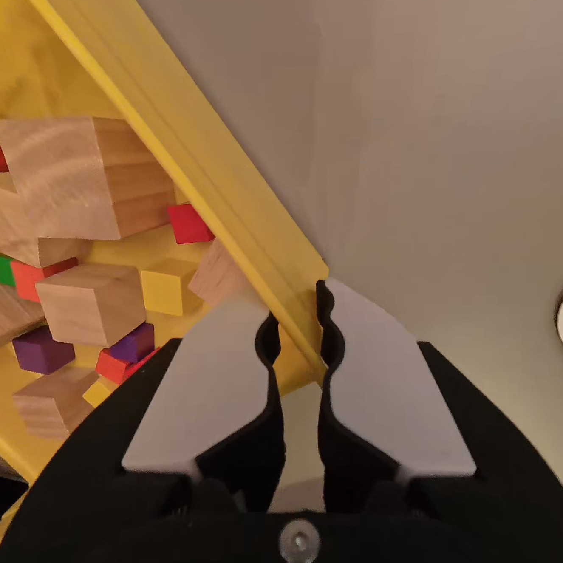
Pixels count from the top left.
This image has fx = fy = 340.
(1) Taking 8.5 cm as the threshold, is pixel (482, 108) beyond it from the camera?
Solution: Yes.
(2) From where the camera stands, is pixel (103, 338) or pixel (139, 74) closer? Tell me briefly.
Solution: Closer: pixel (139, 74)
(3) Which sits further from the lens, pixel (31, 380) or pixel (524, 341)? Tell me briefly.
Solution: Pixel (31, 380), by depth.
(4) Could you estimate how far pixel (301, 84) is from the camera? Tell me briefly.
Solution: The camera is 17.1 cm from pixel (301, 84).
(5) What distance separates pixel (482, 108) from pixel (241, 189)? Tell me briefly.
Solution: I get 11.3 cm.
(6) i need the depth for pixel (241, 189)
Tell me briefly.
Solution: Around 13.7 cm.
